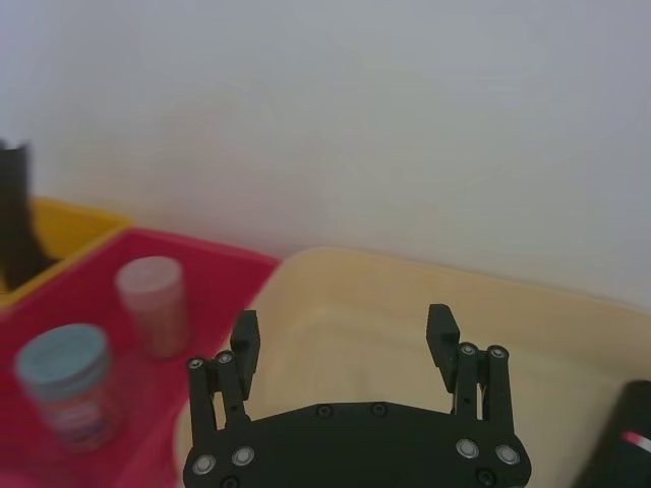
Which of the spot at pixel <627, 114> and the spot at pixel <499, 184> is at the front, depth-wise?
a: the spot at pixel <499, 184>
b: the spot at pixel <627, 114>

b

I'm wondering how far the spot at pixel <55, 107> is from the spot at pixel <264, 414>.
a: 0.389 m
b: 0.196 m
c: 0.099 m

a

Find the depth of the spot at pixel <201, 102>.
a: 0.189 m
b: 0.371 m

b

